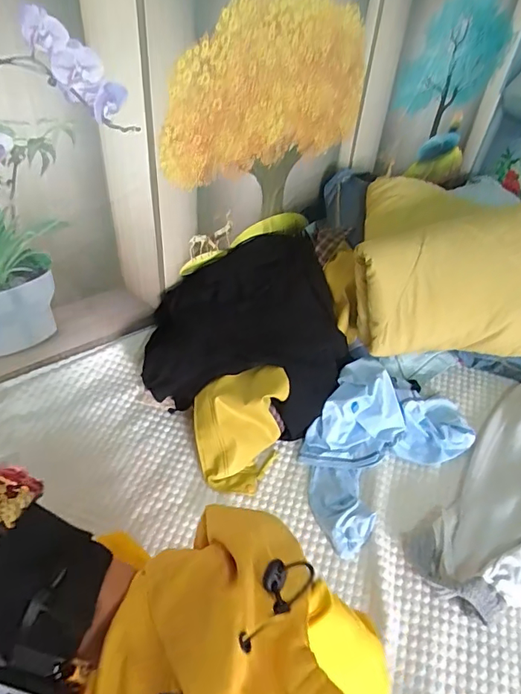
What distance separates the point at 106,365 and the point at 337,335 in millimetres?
528

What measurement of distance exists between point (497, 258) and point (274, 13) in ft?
2.031

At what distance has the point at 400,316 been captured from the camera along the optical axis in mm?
997

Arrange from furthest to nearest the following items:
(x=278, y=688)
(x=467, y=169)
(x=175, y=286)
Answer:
(x=467, y=169)
(x=175, y=286)
(x=278, y=688)

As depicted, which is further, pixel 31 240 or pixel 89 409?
pixel 89 409

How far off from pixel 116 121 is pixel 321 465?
2.467 ft

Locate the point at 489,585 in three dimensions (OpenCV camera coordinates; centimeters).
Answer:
(37.6, 39.2, 81.3)

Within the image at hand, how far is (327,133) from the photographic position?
1136 mm

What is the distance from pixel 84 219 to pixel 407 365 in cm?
79.7

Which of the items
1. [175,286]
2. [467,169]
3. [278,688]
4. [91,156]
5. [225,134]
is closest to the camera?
[278,688]

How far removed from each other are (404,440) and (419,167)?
81.3 cm

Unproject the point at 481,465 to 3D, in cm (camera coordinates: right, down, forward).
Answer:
(45.9, 24.7, 102.9)

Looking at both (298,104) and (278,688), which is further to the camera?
(298,104)

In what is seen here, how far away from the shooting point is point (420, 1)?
108.4 cm

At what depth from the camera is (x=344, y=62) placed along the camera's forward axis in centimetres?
103.8

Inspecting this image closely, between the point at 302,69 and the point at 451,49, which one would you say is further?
the point at 451,49

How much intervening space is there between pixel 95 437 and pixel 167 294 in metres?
0.361

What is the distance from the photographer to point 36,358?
1.047 m

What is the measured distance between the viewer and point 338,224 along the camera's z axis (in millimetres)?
1175

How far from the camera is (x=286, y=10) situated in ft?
2.878

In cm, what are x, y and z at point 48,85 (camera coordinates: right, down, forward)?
(-31.9, -39.2, 73.1)

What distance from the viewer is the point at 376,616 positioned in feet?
2.701

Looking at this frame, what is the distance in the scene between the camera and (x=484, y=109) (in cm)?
142.0
